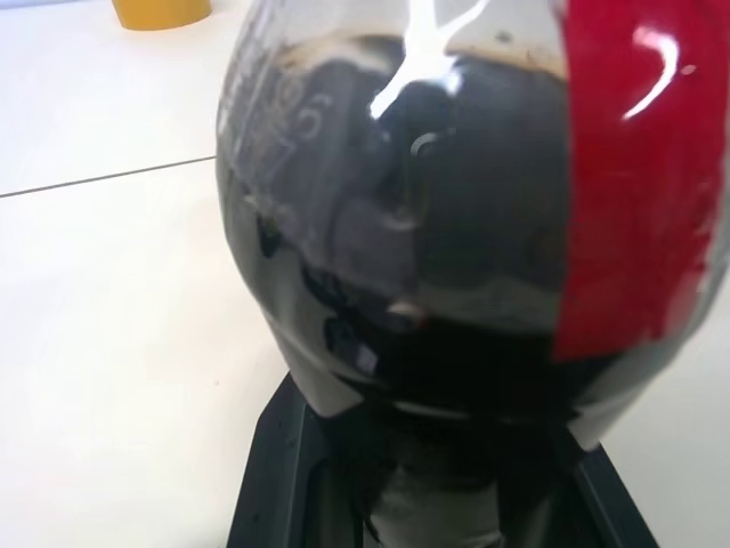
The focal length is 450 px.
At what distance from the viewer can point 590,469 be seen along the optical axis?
2.63 inches

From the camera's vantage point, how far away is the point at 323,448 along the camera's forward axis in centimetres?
6.6

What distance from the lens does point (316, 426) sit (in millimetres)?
66

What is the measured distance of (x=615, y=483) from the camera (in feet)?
0.22

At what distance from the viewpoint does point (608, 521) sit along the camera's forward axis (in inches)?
2.43

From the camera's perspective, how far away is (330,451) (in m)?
0.07

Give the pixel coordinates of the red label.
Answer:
[639,183]

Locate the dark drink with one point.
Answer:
(456, 263)

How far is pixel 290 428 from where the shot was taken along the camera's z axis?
0.07 metres

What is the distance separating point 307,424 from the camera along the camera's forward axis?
66 mm
